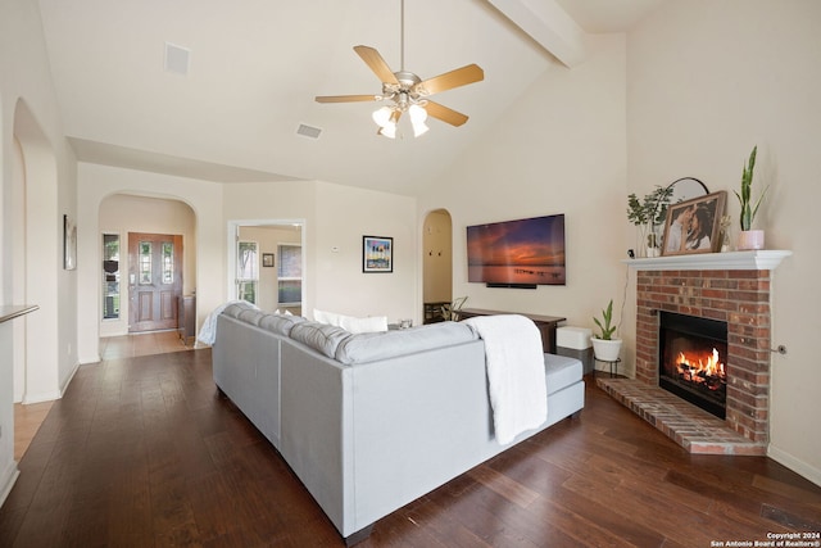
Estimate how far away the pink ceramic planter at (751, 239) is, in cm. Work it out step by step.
Edges: (738, 240), (764, 240)
True size: about 17.5 cm
Size in the image = 764 - 738 = 26 px
Focal length: about 360 px
Distance = focal length * true size / size in the image = 360 * 17.5 / 26 = 242.3 cm
